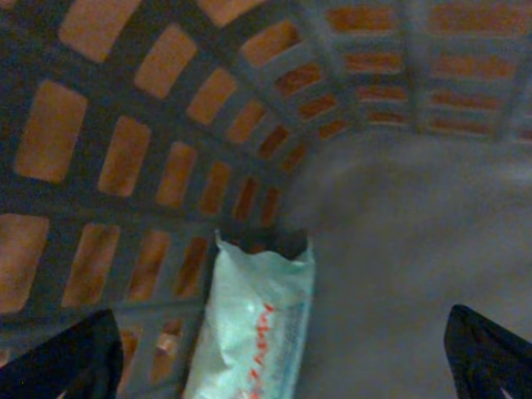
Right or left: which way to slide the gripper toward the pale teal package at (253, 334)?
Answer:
Left!
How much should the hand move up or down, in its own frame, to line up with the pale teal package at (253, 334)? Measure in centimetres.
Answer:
5.3 centimetres down.
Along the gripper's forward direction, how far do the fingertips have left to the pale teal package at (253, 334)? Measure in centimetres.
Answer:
Approximately 4.8 centimetres.
